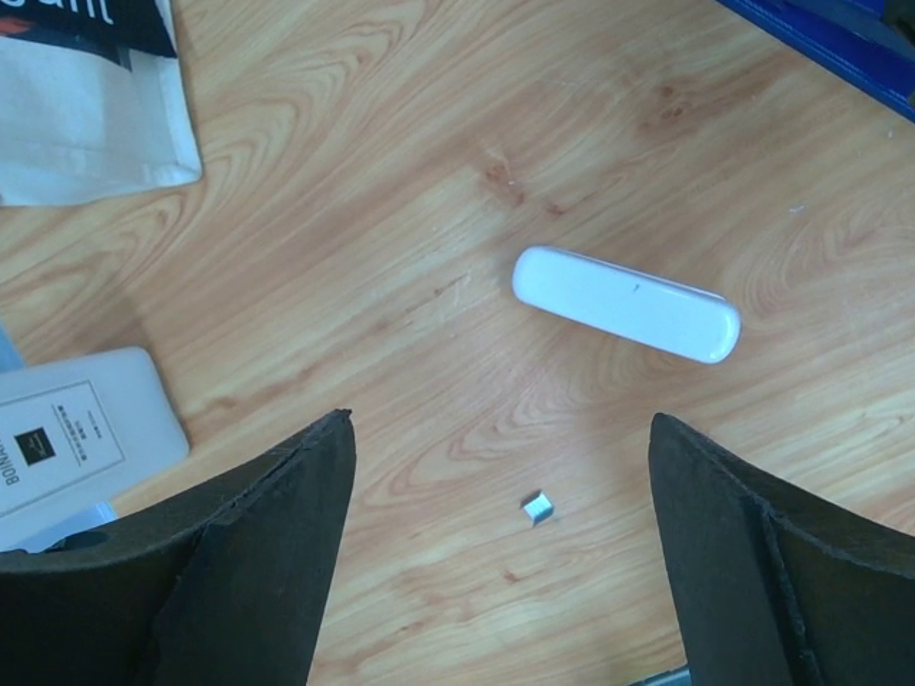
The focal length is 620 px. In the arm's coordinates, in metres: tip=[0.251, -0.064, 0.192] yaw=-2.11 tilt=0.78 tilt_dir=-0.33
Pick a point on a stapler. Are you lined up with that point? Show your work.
Stapler: at (626, 303)
Where the gripper would land if it went straight down: (569, 337)
Error right in the picture ≈ 0.029 m
Error up in the picture ≈ 0.022 m
Picture right, in the arm's axes = (cos(yaw), sin(yaw)) = (cos(-2.11), sin(-2.11)) = (-0.513, -0.858)
Picture up, in the arm's axes = (-sin(yaw), cos(yaw)) = (0.858, -0.513)
Move = error right × picture right + error up × picture up = 0.029 × (-0.513, -0.858) + 0.022 × (0.858, -0.513) = (0.004, -0.036) m
New position = tip + move = (0.251, -0.064) + (0.004, -0.036) = (0.255, -0.100) m
Length of the move = √(0.004² + (-0.036)²) = 0.036 m
Lined up (within 0.02 m)? 0.036 ≥ 0.02, so no
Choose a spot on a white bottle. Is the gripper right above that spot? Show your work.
White bottle: at (17, 450)
Where the gripper would land if it went straight down: (569, 337)
Error right in the picture ≈ -0.236 m
Error up in the picture ≈ -0.047 m
Picture right, in the arm's axes = (cos(yaw), sin(yaw)) = (cos(-2.11), sin(-2.11)) = (-0.513, -0.858)
Picture up, in the arm's axes = (-sin(yaw), cos(yaw)) = (0.858, -0.513)
Move = error right × picture right + error up × picture up = -0.236 × (-0.513, -0.858) + (-0.047) × (0.858, -0.513) = (0.081, 0.227) m
New position = tip + move = (0.251, -0.064) + (0.081, 0.227) = (0.332, 0.163) m
Length of the move = √(0.081² + 0.227²) = 0.241 m
Lined up (within 0.02 m)? 0.241 ≥ 0.02, so no
